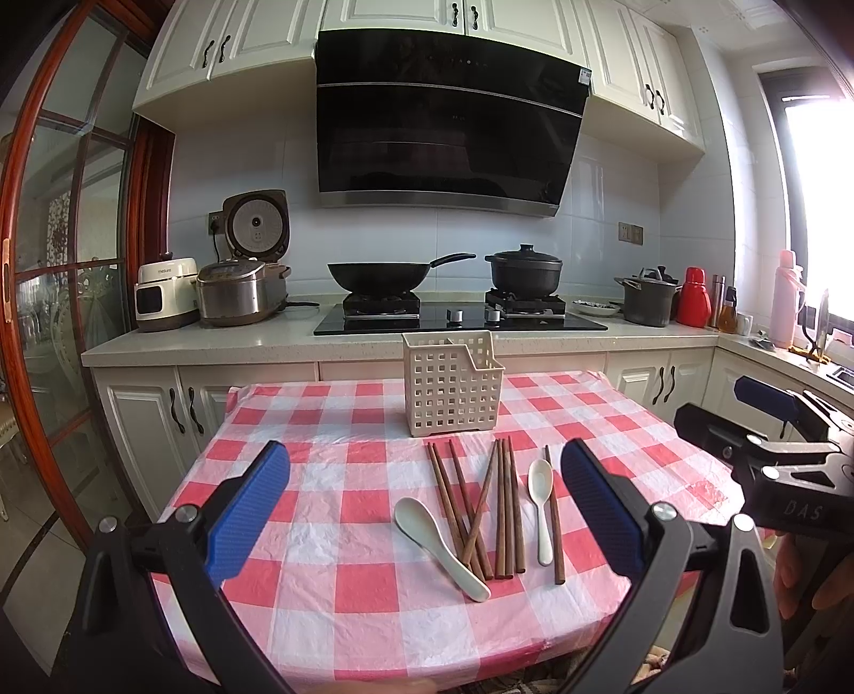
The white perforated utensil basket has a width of 14.9 cm.
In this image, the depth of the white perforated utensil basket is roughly 48.1 cm.
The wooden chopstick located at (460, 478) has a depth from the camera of 39.9 cm.
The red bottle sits 97.9 cm from the camera.
